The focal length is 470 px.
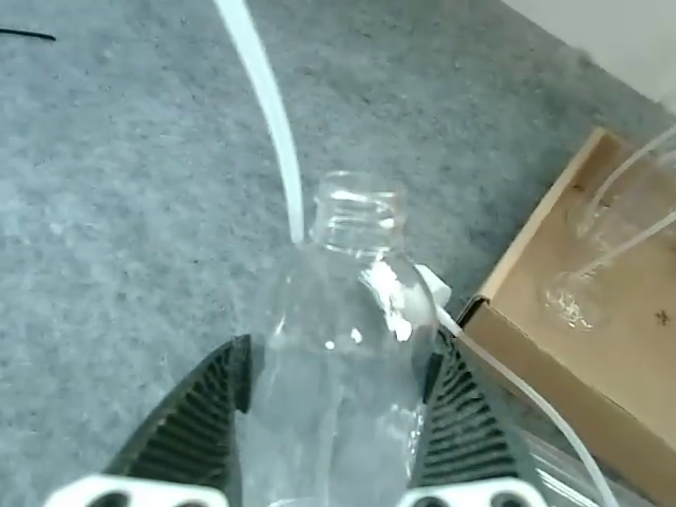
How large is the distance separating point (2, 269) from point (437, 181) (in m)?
0.216

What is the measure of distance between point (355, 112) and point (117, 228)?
0.156m

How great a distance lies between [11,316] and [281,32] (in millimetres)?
248

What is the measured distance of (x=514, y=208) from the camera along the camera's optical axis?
0.901 ft

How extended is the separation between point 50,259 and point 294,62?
0.194 m

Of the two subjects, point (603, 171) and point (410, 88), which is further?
point (410, 88)

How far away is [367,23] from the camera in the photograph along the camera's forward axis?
36.1 centimetres

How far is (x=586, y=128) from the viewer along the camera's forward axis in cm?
33.3

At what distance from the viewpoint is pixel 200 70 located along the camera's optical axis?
0.971ft

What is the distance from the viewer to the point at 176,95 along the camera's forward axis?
0.917 ft

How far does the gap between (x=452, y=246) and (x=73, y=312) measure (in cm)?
17.7

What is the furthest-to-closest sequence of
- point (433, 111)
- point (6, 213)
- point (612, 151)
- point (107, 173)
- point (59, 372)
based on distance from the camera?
point (433, 111), point (612, 151), point (107, 173), point (6, 213), point (59, 372)

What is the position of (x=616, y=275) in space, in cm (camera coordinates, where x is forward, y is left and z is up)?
(25.8, -14.4, -1.1)

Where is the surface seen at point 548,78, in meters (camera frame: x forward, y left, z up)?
(0.361, -0.150, 0.133)

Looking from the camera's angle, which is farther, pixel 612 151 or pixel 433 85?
pixel 433 85

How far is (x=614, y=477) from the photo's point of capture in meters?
0.193

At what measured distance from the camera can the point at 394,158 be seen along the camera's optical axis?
280 mm

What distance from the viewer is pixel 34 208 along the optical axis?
0.717 feet

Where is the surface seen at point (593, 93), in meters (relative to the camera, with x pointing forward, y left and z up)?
(0.360, -0.184, 0.121)

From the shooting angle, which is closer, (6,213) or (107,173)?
(6,213)

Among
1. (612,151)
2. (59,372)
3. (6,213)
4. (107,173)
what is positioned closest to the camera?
(59,372)

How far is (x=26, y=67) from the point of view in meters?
0.272

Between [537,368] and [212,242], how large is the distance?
0.496 ft
